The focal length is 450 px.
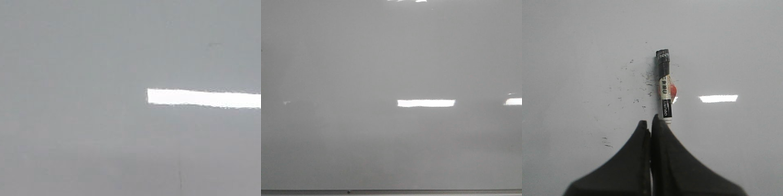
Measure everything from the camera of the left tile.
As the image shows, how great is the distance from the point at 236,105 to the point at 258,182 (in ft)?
0.18

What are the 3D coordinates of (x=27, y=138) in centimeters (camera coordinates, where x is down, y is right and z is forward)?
(2.9, -7.1, 32.1)

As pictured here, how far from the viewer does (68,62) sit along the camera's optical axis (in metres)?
0.32

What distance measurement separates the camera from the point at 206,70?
309mm

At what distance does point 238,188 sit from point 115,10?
0.15 metres

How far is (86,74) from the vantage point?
320 mm

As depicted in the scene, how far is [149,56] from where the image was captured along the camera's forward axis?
0.32 m

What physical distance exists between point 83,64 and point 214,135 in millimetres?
104

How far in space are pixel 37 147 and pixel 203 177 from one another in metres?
0.12

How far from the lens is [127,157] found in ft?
1.02

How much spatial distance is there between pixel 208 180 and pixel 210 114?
0.148ft

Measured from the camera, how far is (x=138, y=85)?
31.4cm

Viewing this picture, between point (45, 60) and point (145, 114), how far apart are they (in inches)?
3.14

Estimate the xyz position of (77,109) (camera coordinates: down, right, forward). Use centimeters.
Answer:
(0.8, -3.7, 31.8)

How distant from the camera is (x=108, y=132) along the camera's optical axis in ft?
1.03

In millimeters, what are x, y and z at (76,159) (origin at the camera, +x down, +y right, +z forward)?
(43, -38, 315)

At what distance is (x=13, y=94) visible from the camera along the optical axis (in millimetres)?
326

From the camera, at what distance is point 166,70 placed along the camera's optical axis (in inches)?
12.30
